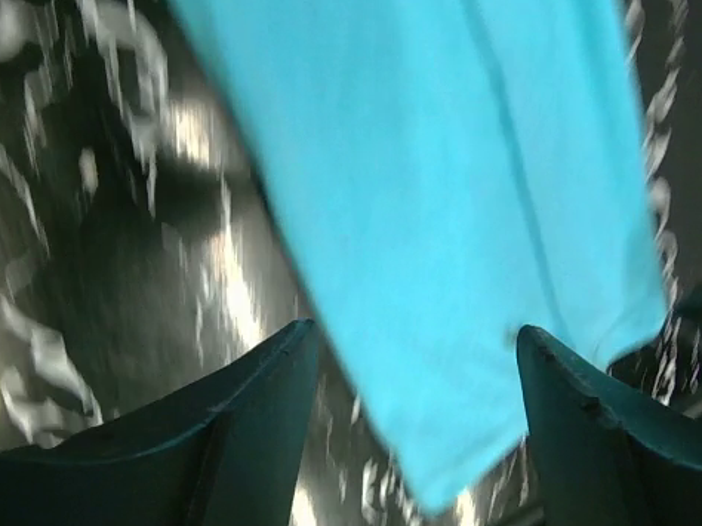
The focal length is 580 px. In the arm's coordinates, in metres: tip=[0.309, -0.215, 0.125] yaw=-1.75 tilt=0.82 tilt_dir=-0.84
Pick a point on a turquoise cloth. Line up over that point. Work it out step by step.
Turquoise cloth: pixel (416, 58)
Spot straight below the gripper: (272, 251)
Gap right in the image ≈ 0.065 m
Gap up in the image ≈ 0.079 m
Image right, in the arm's axes = (cos(yaw), sin(yaw)) = (cos(-1.75), sin(-1.75)) = (-0.178, -0.984)
Image up, in the arm's axes = (-sin(yaw), cos(yaw)) = (0.984, -0.178)
Move = gap right × image right + gap up × image up = 0.065 × (-0.178, -0.984) + 0.079 × (0.984, -0.178) = (0.066, -0.078) m
New position = tip + move = (0.309, -0.215) + (0.066, -0.078) = (0.375, -0.293) m
Length of the move = √(0.066² + (-0.078)²) = 0.102 m
Lined up before the move (within 0.02 m)? 0.102 ≥ 0.02, so no
